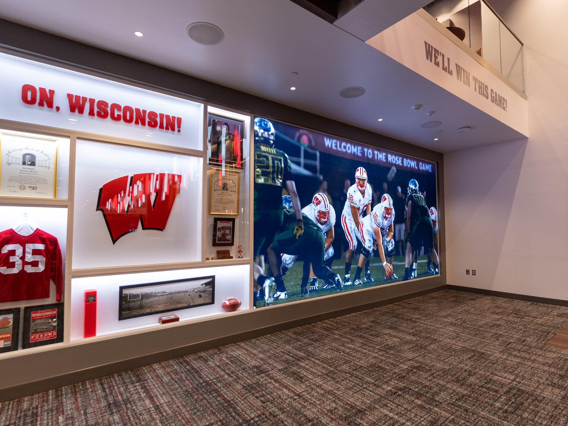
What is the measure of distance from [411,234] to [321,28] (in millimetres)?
4829

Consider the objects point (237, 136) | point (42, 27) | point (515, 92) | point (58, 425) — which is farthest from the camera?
point (515, 92)

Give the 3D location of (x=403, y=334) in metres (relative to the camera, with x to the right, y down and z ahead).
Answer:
(1.52, 1.56, 3.96)

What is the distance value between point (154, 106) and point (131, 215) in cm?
121

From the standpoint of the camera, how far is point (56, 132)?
2743 mm

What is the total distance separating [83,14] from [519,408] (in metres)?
4.57

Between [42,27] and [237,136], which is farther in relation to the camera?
[237,136]

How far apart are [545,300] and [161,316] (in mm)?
6595

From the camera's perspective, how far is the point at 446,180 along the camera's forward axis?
7.20 m

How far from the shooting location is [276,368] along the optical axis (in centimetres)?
301

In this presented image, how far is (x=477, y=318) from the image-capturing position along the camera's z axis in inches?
186

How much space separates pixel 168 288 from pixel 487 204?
253 inches

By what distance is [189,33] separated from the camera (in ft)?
8.85

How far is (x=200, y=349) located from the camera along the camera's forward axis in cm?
341

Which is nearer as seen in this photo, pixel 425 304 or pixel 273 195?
pixel 273 195

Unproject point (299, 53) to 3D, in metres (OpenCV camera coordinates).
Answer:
(0.15, -1.56, 3.01)

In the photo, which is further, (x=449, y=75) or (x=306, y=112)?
(x=306, y=112)

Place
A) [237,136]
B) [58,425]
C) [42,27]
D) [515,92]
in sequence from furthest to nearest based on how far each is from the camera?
1. [515,92]
2. [237,136]
3. [42,27]
4. [58,425]

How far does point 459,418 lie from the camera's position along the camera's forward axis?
7.29ft

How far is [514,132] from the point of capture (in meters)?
5.62

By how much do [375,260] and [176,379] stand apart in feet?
12.7

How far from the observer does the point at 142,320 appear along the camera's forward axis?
10.4ft

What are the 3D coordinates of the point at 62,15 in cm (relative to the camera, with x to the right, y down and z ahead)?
(-178, -159, 246)
